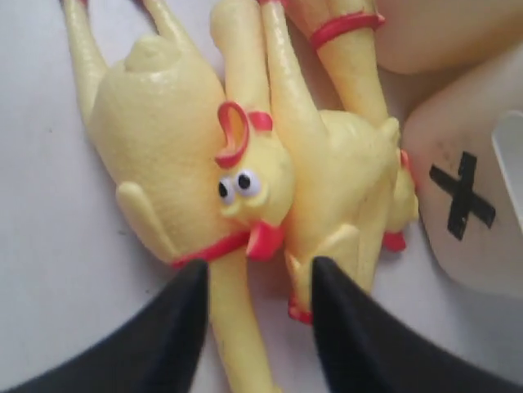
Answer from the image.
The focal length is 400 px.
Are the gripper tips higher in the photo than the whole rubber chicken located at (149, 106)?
No.
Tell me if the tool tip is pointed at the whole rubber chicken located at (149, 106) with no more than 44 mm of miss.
No.
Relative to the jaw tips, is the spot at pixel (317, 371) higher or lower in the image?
Lower.
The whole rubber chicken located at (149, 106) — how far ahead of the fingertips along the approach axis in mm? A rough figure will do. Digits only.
96
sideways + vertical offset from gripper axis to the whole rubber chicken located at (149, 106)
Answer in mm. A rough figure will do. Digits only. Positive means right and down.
-52, -36
